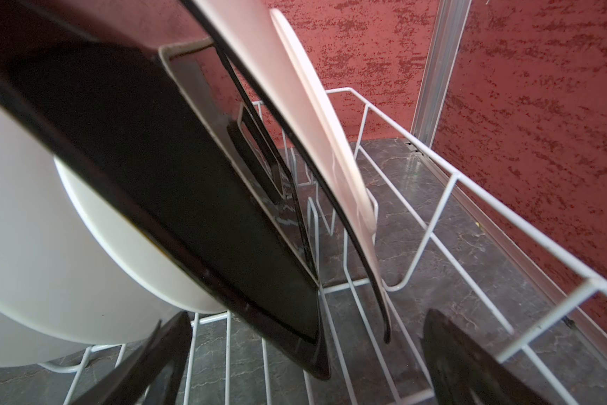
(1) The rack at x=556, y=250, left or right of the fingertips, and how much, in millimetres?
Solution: right 121 mm
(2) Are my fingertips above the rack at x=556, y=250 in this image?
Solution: no
